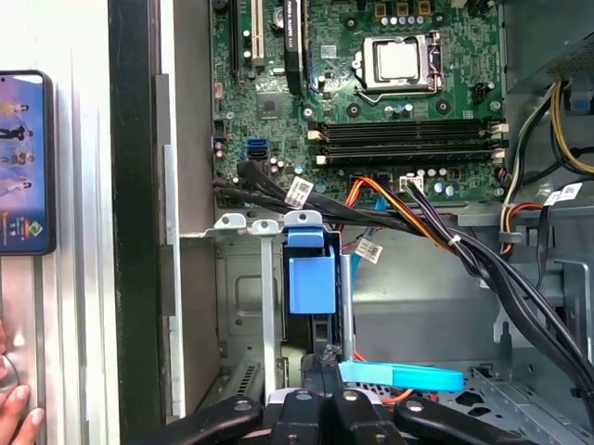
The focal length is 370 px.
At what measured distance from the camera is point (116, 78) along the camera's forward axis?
6.13 inches

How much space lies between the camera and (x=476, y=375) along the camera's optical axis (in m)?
0.303

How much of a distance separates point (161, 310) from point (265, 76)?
0.745ft

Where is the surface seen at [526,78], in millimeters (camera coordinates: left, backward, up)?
(-182, -287, 118)

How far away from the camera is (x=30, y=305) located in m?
0.339

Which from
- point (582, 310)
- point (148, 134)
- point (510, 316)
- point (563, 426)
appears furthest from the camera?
point (582, 310)

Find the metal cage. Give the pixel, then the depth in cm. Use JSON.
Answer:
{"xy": [242, 297], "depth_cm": 32.5}

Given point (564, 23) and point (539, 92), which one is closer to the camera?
point (564, 23)

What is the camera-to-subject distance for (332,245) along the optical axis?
0.182 metres

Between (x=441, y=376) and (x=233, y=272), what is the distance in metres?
0.206

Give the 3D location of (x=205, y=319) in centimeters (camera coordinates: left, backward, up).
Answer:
(7.0, -27.9, -7.1)

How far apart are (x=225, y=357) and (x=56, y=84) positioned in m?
0.295

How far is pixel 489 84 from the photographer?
11.87 inches

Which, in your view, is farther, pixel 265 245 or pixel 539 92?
pixel 539 92

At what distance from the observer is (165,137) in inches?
6.34

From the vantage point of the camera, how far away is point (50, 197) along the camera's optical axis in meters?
0.329

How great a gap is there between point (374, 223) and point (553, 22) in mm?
188

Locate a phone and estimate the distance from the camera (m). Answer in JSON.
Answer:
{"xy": [23, 162], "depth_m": 0.325}

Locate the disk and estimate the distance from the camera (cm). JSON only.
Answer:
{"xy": [311, 279], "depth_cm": 17.0}

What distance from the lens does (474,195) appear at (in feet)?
1.007
